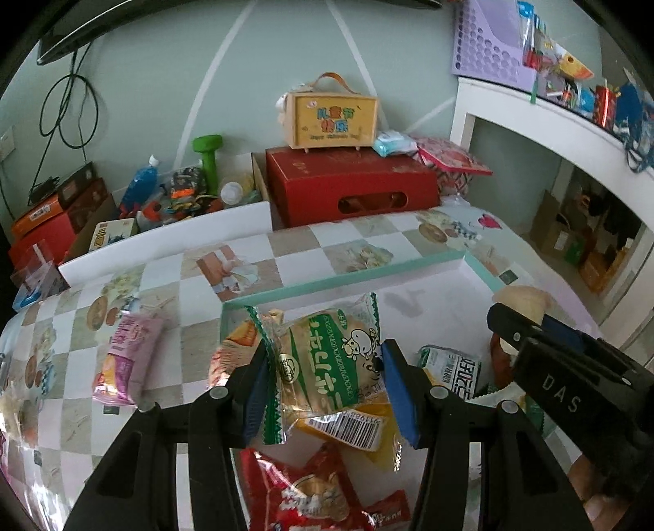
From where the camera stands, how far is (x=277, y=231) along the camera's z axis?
13.81 inches

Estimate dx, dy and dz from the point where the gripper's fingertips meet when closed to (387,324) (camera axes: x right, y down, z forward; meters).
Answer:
(0.062, 0.008, 0.111)

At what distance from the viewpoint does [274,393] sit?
102 millimetres

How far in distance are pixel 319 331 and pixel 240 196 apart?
364 mm

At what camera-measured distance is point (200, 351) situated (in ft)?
0.713

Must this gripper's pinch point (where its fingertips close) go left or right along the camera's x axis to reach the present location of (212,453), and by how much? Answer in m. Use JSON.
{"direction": "left", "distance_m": 0.029}

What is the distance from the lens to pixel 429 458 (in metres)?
0.050

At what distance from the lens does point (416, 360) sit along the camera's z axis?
8.33 inches

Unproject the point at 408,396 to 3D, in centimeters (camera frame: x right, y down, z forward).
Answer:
(2.8, 3.8, 7.5)

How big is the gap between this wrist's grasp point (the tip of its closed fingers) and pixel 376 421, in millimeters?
59

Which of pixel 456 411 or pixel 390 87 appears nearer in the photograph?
pixel 456 411

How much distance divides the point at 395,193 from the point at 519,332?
16.43 inches

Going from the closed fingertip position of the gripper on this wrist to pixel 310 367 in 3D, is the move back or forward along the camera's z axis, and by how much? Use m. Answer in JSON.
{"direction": "back", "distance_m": 0.027}

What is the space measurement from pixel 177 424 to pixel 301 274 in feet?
0.772

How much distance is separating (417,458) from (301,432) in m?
0.094

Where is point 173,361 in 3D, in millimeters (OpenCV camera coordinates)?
(-149, 78, 206)

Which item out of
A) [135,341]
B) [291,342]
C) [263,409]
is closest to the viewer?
[263,409]

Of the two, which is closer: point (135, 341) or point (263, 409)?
point (263, 409)

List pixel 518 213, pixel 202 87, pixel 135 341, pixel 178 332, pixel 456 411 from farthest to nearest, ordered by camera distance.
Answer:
pixel 518 213 > pixel 202 87 > pixel 178 332 > pixel 135 341 > pixel 456 411

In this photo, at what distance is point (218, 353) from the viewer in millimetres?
153

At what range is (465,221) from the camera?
15.32 inches

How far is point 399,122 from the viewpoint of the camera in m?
0.612

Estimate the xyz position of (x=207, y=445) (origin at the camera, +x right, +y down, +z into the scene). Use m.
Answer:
(-0.031, 0.043, 0.050)

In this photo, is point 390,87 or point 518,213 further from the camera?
point 518,213

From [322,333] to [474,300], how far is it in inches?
9.20

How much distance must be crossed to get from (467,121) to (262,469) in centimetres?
85.2

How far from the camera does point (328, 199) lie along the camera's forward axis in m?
0.427
